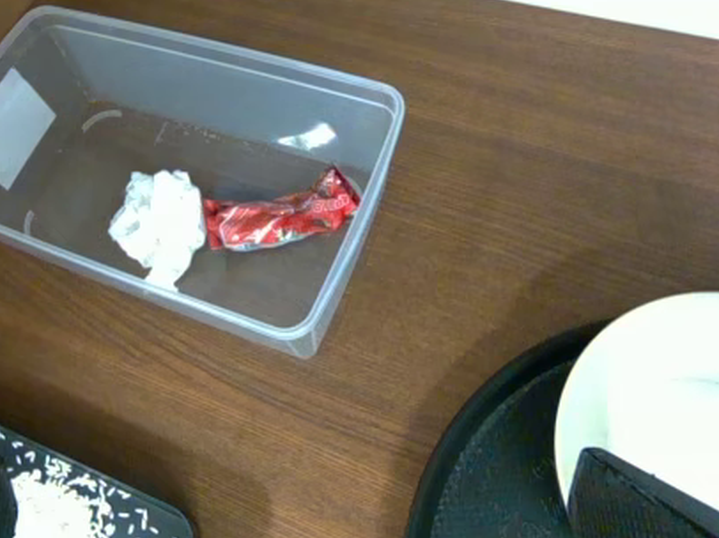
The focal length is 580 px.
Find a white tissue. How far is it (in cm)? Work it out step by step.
Pixel: (156, 230)
Edge pixels: (143, 264), (183, 171)
Size in the image = sqrt((183 - 143)^2 + (264 - 171)^2) = 101 px
Physical size: about 7.8 cm
Distance = focal length * physical size / size in the image = 580 * 7.8 / 101 = 44.8 cm
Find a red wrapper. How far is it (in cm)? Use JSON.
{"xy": [270, 223], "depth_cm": 43.0}
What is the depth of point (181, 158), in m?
0.496
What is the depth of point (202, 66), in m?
0.436
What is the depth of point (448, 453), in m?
0.369
